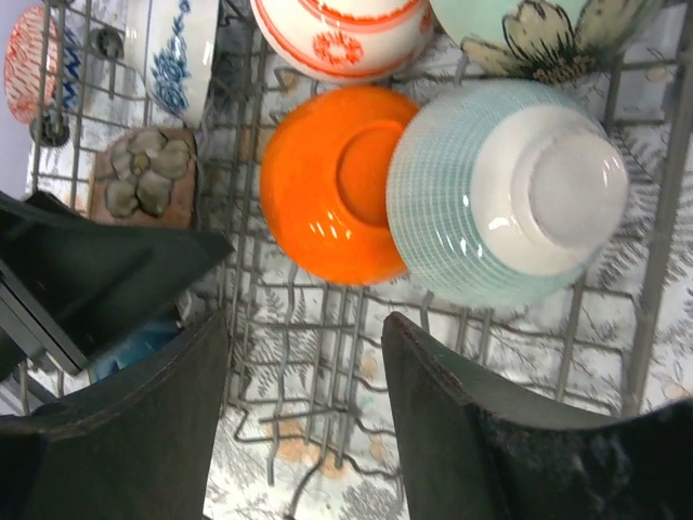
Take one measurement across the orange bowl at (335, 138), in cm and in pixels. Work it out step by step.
Real span ~ 10.6 cm
Edges: (328, 281), (344, 87)
Span in the image = sqrt((344 - 328)**2 + (281 - 87)**2) = 195 px
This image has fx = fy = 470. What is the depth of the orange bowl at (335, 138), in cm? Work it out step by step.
Depth = focal length * real span / span in the image = 470 * 10.6 / 195 = 25.5 cm
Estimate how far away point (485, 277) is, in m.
0.202
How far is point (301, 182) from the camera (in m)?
0.243
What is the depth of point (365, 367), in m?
0.327
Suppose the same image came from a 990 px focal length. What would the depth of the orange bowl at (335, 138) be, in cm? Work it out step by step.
Depth = focal length * real span / span in the image = 990 * 10.6 / 195 = 53.8 cm
